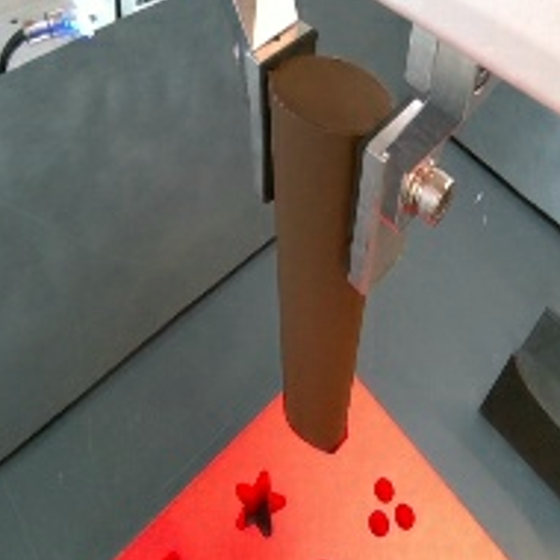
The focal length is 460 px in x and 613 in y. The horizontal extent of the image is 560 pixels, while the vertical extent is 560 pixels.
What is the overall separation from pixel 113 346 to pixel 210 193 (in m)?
0.146

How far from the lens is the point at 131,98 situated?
0.430 metres

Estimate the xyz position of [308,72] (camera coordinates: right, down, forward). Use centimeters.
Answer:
(0.9, -4.7, 14.2)

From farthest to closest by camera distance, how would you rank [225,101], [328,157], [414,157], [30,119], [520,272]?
1. [520,272]
2. [225,101]
3. [30,119]
4. [328,157]
5. [414,157]

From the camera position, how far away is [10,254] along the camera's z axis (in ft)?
1.252

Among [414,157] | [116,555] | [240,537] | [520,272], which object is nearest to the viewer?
[414,157]

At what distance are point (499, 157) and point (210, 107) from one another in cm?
36.5

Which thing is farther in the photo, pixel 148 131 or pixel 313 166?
pixel 148 131

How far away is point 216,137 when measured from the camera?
47.3 cm

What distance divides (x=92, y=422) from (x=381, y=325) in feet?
0.928

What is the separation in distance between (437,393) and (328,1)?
1.132 ft

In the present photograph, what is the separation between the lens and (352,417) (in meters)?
0.365

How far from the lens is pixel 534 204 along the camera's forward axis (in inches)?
21.89

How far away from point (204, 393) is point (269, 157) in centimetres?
30.1

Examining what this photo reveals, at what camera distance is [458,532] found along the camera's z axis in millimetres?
322

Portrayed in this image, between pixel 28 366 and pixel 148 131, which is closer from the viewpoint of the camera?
pixel 28 366

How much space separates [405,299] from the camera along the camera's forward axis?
1.595 feet

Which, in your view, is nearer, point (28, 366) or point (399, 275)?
point (28, 366)

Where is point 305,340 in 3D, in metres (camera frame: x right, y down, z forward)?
(0.010, 0.018, 0.187)

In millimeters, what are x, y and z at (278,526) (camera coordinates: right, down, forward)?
(-1, 131, 322)

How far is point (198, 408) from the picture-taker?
41.9 centimetres

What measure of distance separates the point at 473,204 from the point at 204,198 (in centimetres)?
32.4

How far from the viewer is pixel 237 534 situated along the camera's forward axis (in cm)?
31.8
